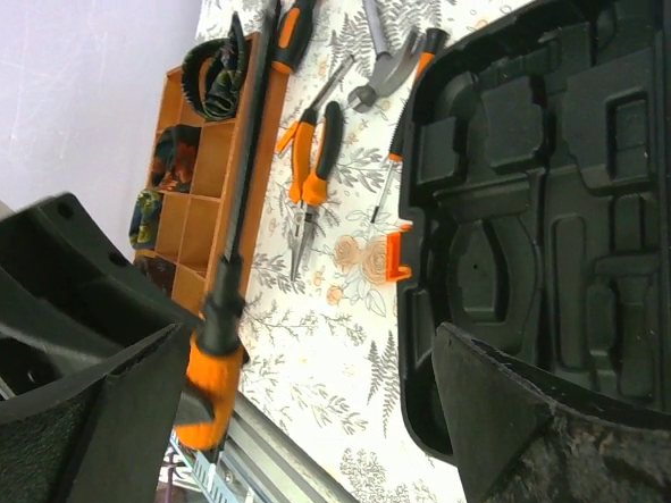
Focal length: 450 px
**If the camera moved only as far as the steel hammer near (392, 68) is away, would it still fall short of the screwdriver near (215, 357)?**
no

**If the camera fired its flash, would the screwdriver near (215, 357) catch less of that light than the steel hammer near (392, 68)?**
no

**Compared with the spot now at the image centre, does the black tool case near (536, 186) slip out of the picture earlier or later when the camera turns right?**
later

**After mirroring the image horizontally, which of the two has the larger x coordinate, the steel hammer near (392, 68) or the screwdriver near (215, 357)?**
the screwdriver

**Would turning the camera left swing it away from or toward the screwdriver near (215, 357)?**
toward

